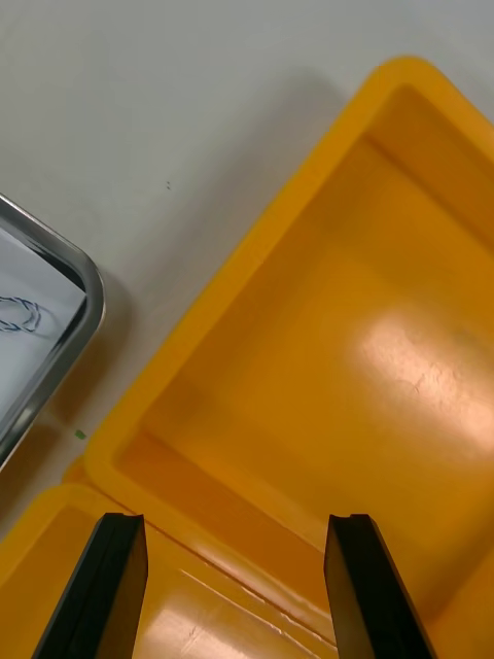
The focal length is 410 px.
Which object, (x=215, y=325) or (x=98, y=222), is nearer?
(x=215, y=325)

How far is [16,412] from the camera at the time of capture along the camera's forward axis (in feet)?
0.882

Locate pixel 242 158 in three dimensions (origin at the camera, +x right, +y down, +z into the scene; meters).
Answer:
(0.003, -0.121, 0.286)

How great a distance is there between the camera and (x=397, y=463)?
1.058 ft

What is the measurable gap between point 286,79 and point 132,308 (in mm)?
194

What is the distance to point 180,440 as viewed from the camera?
0.306 meters

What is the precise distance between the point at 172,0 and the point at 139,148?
9.8 centimetres

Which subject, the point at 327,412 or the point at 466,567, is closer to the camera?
the point at 327,412

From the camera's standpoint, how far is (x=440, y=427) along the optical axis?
12.65 inches

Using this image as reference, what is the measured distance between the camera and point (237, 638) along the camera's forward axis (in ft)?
1.084

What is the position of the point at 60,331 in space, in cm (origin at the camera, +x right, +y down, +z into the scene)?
(-12.5, 0.1, 28.5)

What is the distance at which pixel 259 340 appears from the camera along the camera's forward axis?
0.989 ft

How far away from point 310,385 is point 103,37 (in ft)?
0.920

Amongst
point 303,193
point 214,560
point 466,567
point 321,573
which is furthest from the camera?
point 466,567

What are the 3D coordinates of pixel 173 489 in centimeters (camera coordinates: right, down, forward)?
(-4.2, 10.5, 26.5)

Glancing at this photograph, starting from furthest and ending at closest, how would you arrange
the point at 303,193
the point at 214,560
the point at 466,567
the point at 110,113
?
the point at 466,567 → the point at 110,113 → the point at 214,560 → the point at 303,193

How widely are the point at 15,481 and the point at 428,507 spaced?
32.6 centimetres

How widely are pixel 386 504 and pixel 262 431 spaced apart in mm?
120

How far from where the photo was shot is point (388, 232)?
0.299m

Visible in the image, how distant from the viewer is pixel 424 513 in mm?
330

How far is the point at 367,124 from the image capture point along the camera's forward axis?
0.225 m

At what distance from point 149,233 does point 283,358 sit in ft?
0.437

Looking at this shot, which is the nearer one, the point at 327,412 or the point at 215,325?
the point at 215,325
